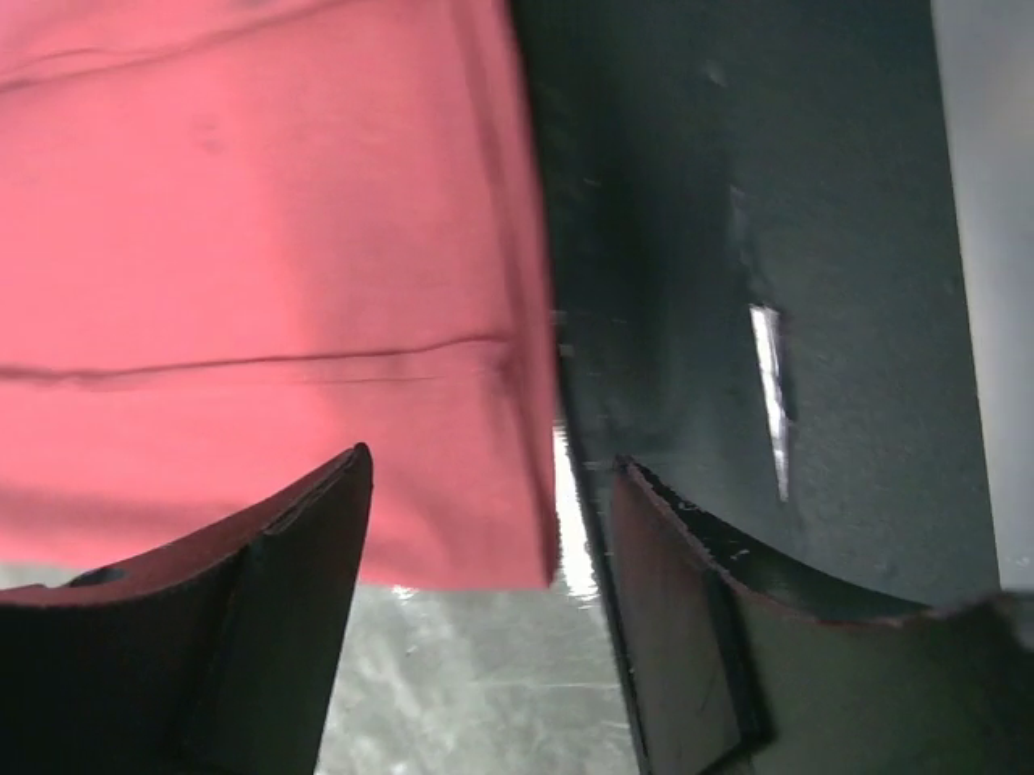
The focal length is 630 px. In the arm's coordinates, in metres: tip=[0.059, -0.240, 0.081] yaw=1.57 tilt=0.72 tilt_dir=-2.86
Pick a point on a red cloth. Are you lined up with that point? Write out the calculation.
Red cloth: at (275, 259)
Going straight down, the gripper lands at: (549, 404)
Error right in the picture ≈ -0.102 m
Error up in the picture ≈ 0.049 m
Picture right, in the arm's axes = (cos(yaw), sin(yaw)) = (cos(1.57), sin(1.57)) = (0.001, 1.000)
Picture up, in the arm's axes = (-sin(yaw), cos(yaw)) = (-1.000, 0.001)
Move = error right · picture right + error up · picture up = -0.102 · (0.001, 1.000) + 0.049 · (-1.000, 0.001) = (-0.049, -0.102) m
New position = tip + move = (0.059, -0.240) + (-0.049, -0.102) = (0.010, -0.342) m
Distance to move = √((-0.049)² + (-0.102)²) = 0.113 m
Lined up (within 0.02 m)? 0.113 ≥ 0.02, so no
